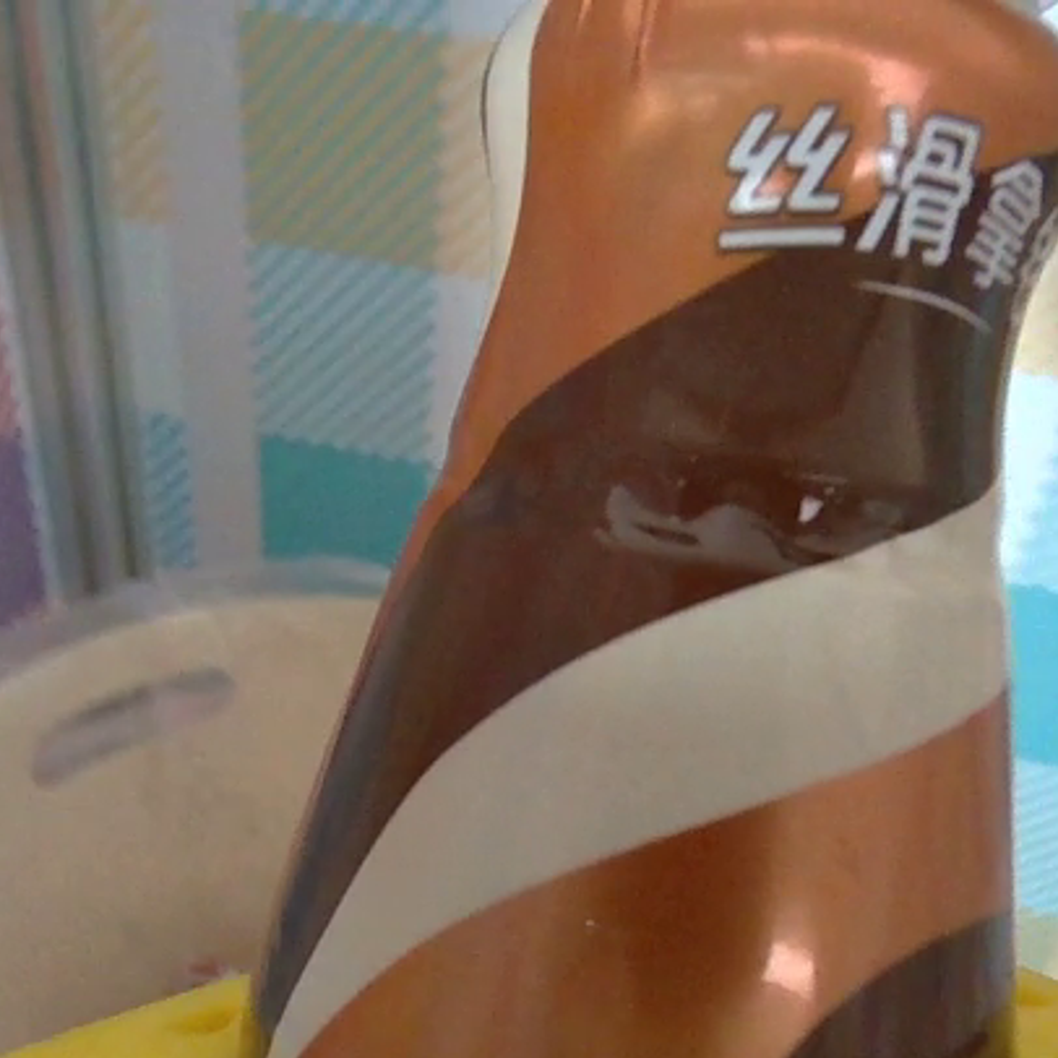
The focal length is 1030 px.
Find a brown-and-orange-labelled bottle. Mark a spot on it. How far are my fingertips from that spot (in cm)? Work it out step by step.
Where the fingertips would meet: pixel (588, 1016), depth ≈ 9.3 cm
Brown-and-orange-labelled bottle: pixel (642, 962), depth ≈ 5.4 cm
Ahead = object depth − fingertip depth = 5.4 − 9.3 = -3.9 cm
Right of the fingertips ≈ 0.3 cm
Down from the fingertips ≈ -1.7 cm
Straight-line distance = √(ahead² + right² + down²) = √((-3.9)² + 0.3² + (-1.7)²) = 4.3 cm
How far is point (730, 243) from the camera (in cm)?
6.3
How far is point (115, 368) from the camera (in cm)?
46.8
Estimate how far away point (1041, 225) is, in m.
0.066
